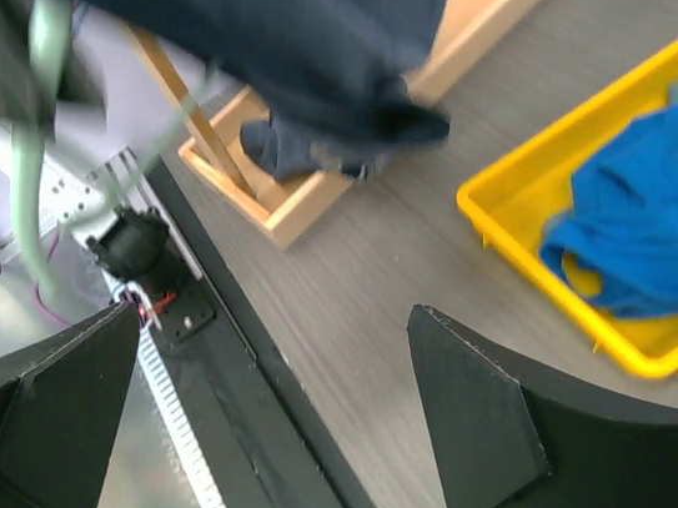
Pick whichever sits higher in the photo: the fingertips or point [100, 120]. point [100, 120]
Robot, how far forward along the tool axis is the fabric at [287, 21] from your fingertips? 6.2 centimeters
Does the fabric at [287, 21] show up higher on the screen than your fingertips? yes
